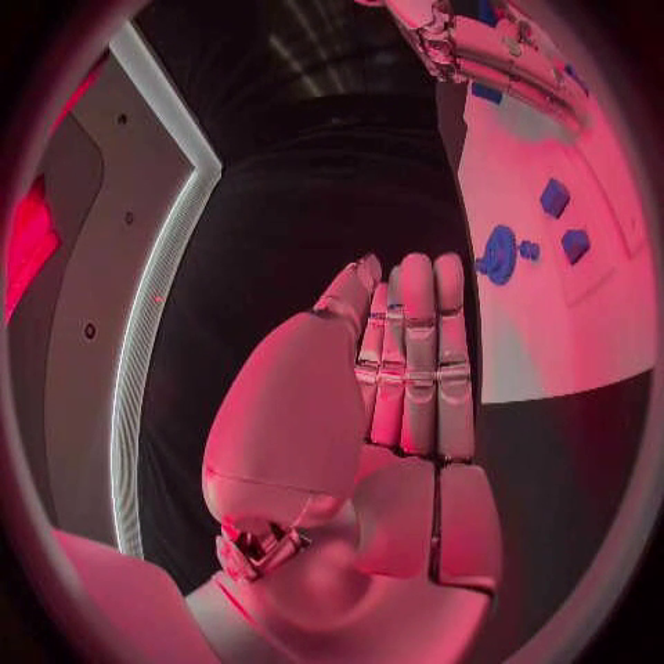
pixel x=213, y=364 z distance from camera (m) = 0.755
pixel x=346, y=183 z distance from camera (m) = 0.763
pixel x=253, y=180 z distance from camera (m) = 1.001
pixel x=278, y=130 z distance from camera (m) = 0.975
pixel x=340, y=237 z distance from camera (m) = 0.706
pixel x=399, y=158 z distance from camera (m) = 0.718
